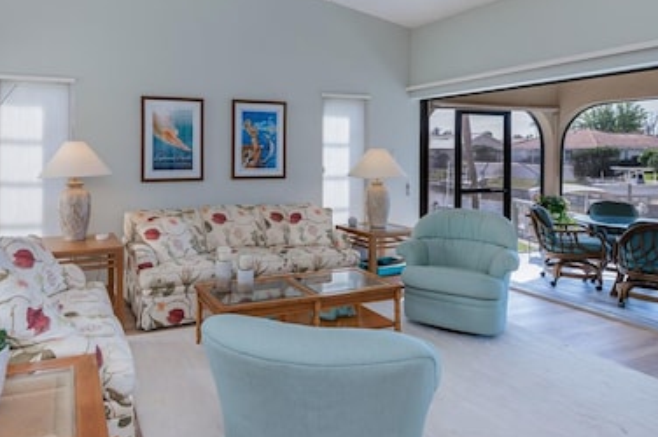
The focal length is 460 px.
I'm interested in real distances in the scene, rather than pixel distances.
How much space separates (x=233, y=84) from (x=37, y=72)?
1.89 meters

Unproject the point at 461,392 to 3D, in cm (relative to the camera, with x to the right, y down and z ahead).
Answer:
(71, 97, 298)

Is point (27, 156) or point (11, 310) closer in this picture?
point (11, 310)

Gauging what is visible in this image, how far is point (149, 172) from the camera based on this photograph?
14.0ft

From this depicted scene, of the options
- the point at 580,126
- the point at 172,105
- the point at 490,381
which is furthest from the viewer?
the point at 580,126

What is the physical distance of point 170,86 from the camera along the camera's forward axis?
4.29 m

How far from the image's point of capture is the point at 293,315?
329 cm

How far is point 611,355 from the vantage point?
379cm

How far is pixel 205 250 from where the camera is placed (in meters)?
4.22

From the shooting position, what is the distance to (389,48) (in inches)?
225

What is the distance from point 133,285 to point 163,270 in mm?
382

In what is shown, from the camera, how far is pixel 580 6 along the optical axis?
4228 mm

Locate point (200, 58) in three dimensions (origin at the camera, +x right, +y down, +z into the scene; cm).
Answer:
(-131, -163, 443)

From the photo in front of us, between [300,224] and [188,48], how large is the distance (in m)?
2.13

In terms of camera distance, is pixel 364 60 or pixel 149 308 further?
pixel 364 60

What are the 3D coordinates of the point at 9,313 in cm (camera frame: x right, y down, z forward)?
(-134, 41, 178)

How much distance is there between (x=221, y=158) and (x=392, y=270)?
2282 mm

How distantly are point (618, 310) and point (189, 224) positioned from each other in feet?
12.9

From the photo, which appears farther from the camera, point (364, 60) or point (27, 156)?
point (364, 60)

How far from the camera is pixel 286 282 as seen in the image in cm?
357

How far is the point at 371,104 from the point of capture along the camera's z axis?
18.6 ft

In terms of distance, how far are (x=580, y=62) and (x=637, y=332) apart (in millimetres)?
2215

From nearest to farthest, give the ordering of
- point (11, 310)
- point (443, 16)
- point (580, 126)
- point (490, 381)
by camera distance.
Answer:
point (11, 310)
point (490, 381)
point (443, 16)
point (580, 126)
